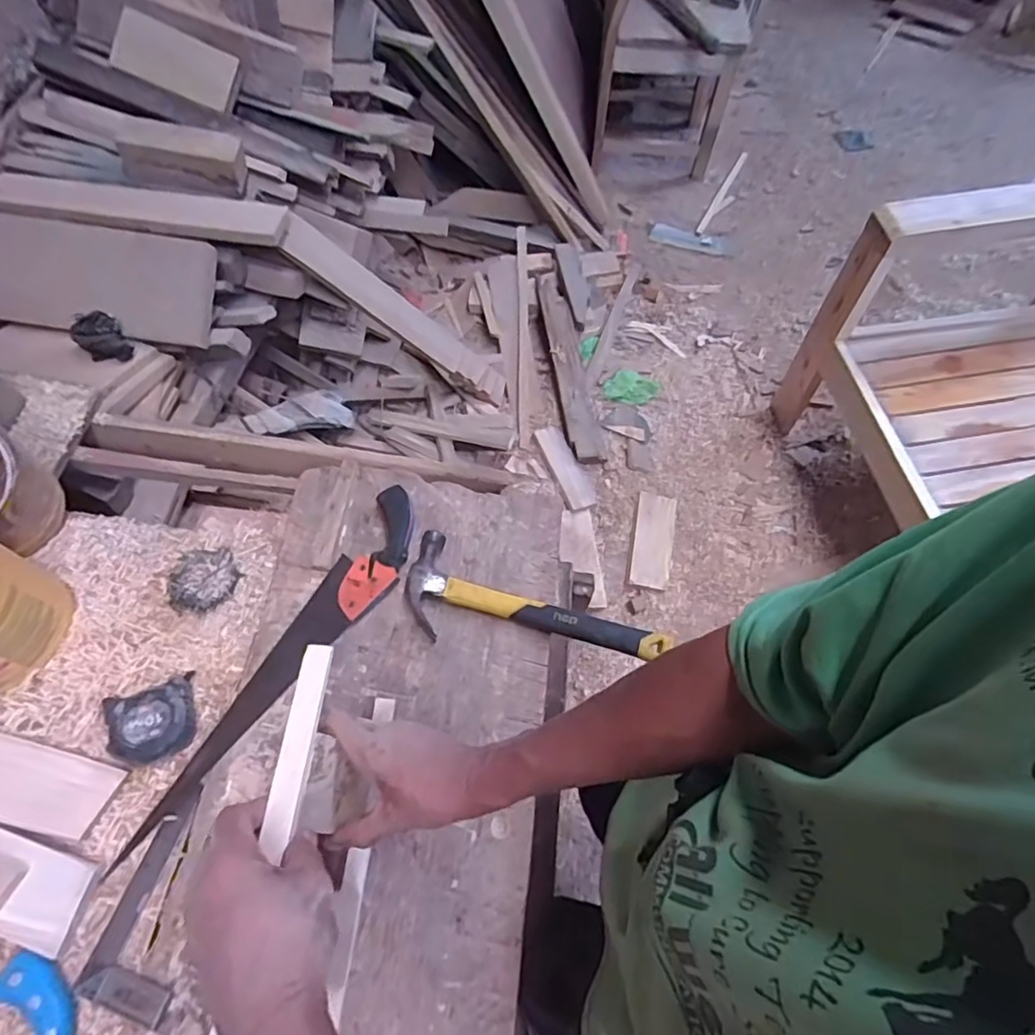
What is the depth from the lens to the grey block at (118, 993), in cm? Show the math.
Opposite edges: (79, 983), (161, 1021)
Physical span across the view ≈ 8.5 cm
Apparent span = √((161 - 79)² + (1021 - 983)²) = 90 px
Focal length ≈ 590 px
Depth = focal length · physical span / apparent span = 590 · 8.5 / 90 = 55.7 cm
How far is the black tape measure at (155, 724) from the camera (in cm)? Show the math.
Opposite edges: (107, 737), (196, 709)
Physical span across the view ≈ 10.4 cm
Apparent span = √((196 - 107)² + (737 - 709)²) = 93 px
Depth = focal length · physical span / apparent span = 590 · 10.4 / 93 = 66.0 cm
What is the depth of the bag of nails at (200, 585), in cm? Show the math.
Opposite edges: (168, 576), (243, 575)
Physical span across the view ≈ 9.6 cm
Apparent span = √((243 - 168)² + (576 - 575)²) = 75 px
Depth = focal length · physical span / apparent span = 590 · 9.6 / 75 = 75.5 cm
